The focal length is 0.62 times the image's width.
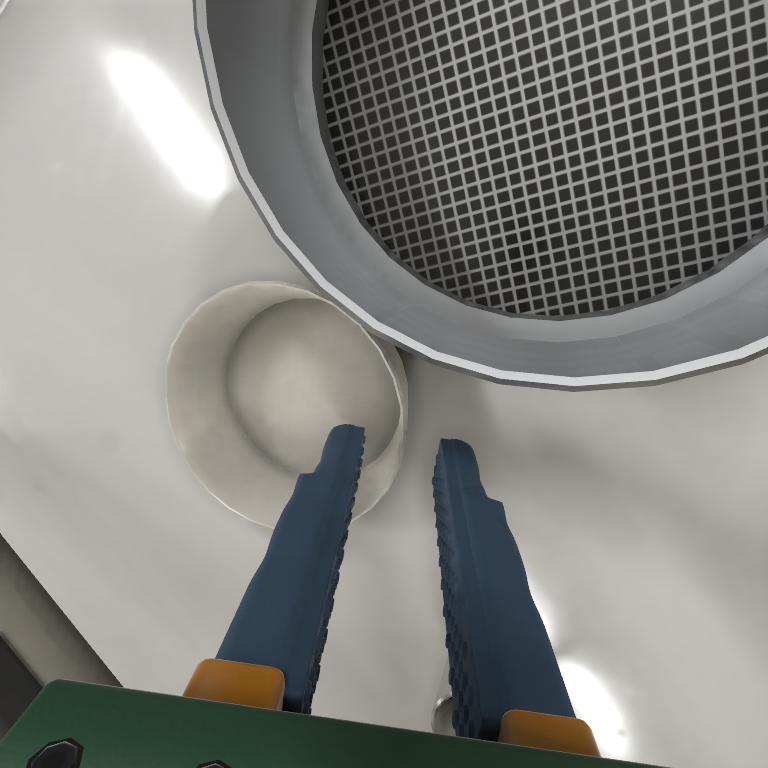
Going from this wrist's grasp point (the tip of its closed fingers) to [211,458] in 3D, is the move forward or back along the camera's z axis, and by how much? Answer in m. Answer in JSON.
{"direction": "forward", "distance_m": 0.043}

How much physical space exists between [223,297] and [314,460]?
0.084 m

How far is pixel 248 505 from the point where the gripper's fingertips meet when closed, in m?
0.078

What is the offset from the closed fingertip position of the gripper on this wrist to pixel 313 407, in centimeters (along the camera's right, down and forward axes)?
(-3.6, -1.4, 4.9)

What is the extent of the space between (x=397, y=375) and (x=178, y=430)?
9.7 cm

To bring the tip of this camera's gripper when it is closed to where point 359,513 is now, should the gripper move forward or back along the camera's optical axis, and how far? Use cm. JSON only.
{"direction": "forward", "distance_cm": 1.9}

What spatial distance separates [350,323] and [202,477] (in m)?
0.088

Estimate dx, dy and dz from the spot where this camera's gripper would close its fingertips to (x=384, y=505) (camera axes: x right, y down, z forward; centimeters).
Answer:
(-0.5, 3.1, 5.6)

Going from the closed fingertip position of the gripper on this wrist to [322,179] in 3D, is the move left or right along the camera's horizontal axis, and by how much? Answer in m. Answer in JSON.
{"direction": "left", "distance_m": 0.023}

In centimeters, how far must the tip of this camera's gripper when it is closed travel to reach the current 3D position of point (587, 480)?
8.3

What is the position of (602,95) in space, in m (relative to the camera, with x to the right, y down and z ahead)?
(0.055, -0.073, 0.124)

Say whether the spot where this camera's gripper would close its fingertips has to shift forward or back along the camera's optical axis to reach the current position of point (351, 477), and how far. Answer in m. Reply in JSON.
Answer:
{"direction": "back", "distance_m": 0.037}

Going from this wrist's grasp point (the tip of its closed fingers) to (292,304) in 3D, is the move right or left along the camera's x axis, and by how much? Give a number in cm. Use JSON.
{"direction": "left", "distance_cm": 4.4}

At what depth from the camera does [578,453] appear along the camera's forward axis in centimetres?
19.4

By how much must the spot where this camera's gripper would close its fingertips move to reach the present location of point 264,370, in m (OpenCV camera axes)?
(-0.058, -0.030, 0.051)

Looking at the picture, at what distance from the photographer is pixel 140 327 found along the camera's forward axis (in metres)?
0.232

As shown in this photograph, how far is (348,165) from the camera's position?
0.144 m

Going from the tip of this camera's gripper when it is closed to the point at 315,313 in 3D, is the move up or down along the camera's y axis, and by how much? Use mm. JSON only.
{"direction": "up", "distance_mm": 53}

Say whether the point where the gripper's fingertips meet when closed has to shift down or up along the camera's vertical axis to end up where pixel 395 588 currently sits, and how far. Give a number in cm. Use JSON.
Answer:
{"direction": "down", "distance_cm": 7.3}

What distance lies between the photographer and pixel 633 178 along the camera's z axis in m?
0.126
